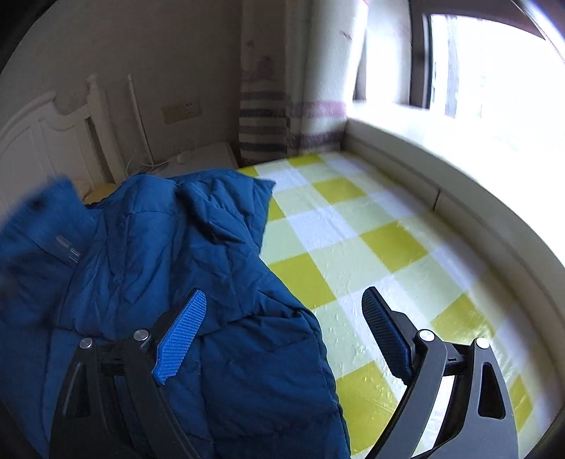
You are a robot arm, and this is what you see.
### how far away is the checked bed sheet @ (353, 230) from point (219, 128)
Roughly 92.7 cm

### The checked bed sheet @ (353, 230): less than 10 cm from camera?
No

### Tell me the distance from the camera to point (215, 55).
Roughly 68.5 cm

